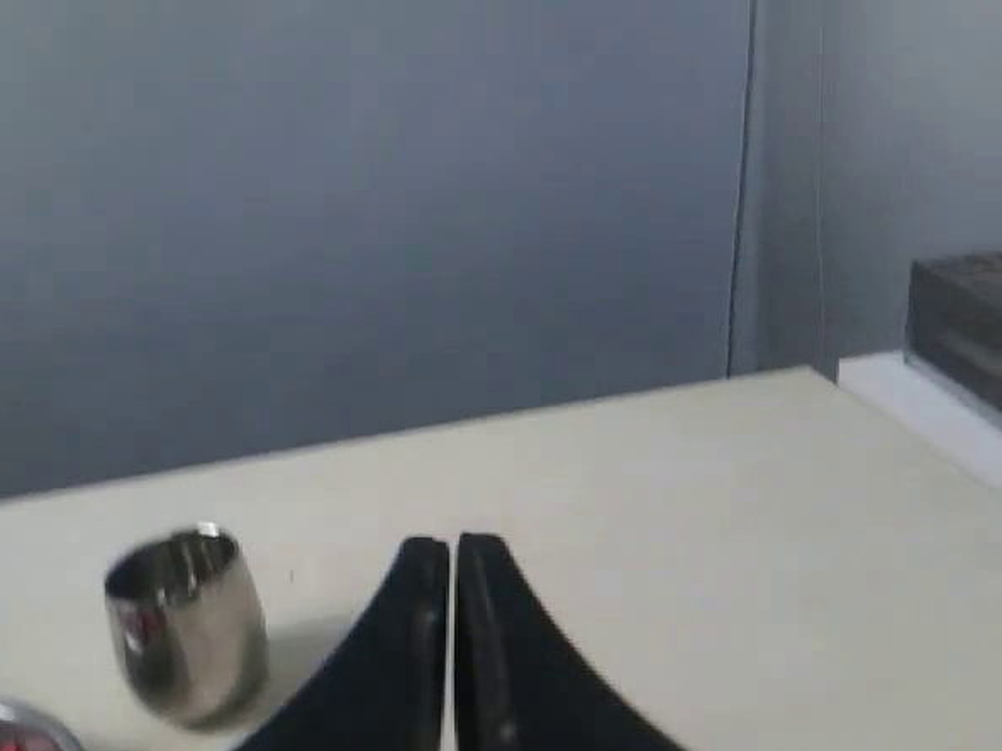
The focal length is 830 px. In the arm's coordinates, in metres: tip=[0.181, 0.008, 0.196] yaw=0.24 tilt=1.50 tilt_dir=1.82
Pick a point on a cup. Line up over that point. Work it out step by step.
Cup: pixel (182, 602)
Going straight down, the gripper lands: below the picture
Error right in the picture ≈ -0.151 m
Error up in the picture ≈ 0.221 m
Picture right, in the arm's axes = (cos(yaw), sin(yaw)) = (cos(0.24), sin(0.24)) = (0.971, 0.238)
Picture up, in the arm's axes = (-sin(yaw), cos(yaw)) = (-0.238, 0.971)
Move = error right · picture right + error up · picture up = -0.151 · (0.971, 0.238) + 0.221 · (-0.238, 0.971) = (-0.199, 0.179) m
New position = tip + move = (0.181, 0.008) + (-0.199, 0.179) = (-0.018, 0.187) m
Distance to move = √((-0.199)² + 0.179²) = 0.268 m
Lined up before the move (within 0.02 m)? 0.268 ≥ 0.02, so no
